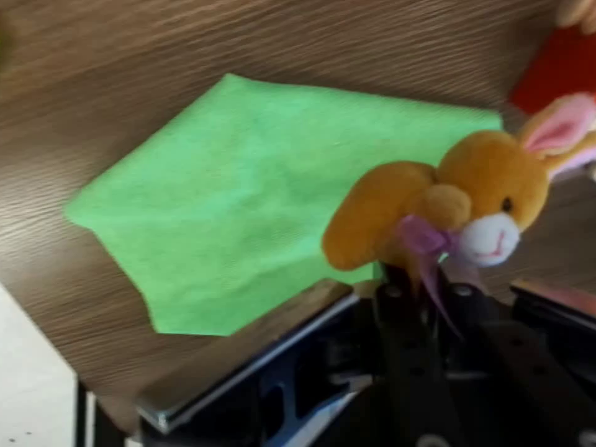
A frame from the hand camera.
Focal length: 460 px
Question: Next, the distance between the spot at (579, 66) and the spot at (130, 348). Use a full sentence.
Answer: The spot at (130, 348) lies at a distance from the spot at (579, 66) of about 40 cm.

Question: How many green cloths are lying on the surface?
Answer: Just one.

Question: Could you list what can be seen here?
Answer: There's a brown plush bunny with a purple ribbon, a green cloth, part of a red object, a brown wood-grain surface and parts of a dark gripper.

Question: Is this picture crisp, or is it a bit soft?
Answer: It's a bit soft and blurry, without much fine detail.

